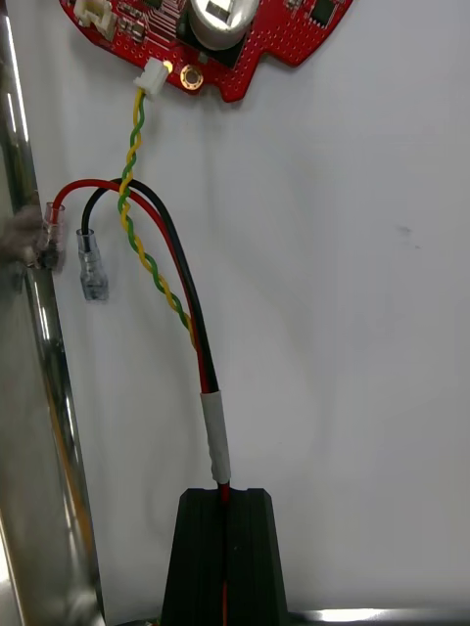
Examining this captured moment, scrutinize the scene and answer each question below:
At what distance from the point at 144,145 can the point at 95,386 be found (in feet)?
0.265

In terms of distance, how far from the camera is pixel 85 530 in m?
0.150

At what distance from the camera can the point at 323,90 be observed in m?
0.109

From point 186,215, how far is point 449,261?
8.5 cm

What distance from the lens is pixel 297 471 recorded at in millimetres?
143

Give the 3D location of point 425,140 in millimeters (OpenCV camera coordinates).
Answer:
(59, -51, 113)

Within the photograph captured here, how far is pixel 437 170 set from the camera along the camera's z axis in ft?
0.377

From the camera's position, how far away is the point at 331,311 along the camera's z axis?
127mm

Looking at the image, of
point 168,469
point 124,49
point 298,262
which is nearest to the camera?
point 124,49

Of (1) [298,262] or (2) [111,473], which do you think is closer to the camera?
(1) [298,262]

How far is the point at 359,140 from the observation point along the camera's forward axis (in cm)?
11.3

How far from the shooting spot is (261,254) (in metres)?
0.122

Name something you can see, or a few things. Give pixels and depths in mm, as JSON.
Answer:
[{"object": "round red circuit board", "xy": [210, 40], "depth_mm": 94}, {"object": "metal tray", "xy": [40, 439], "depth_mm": 130}]

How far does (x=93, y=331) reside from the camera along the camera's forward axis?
0.422ft

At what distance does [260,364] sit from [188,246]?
0.046 meters

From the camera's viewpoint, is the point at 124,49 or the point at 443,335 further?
the point at 443,335

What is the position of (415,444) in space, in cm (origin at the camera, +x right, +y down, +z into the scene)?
(6.9, 4.8, 14.0)

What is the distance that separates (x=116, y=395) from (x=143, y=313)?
1.26 inches
